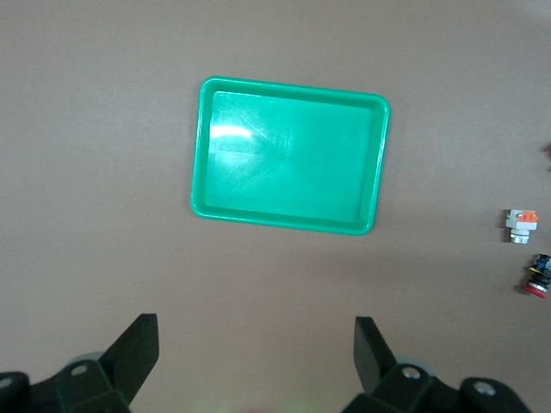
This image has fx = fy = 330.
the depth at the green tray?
about 62.0 centimetres
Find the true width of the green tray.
about 33.7 centimetres
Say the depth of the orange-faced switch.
about 60.6 centimetres
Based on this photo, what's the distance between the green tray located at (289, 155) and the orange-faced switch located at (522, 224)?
about 44.5 centimetres
